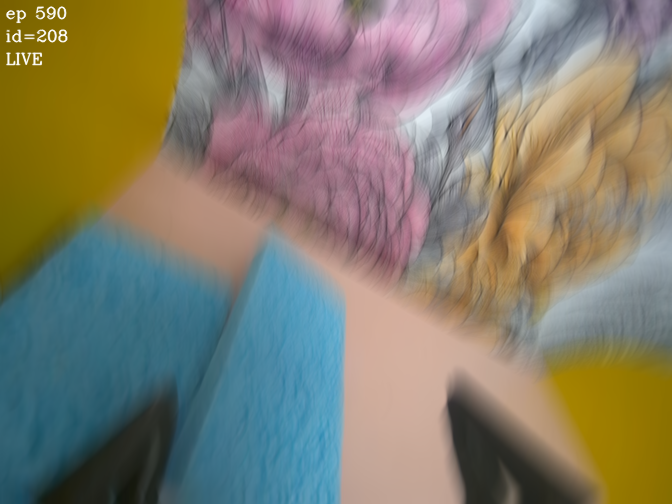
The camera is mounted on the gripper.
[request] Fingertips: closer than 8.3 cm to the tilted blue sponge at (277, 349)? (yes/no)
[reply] yes
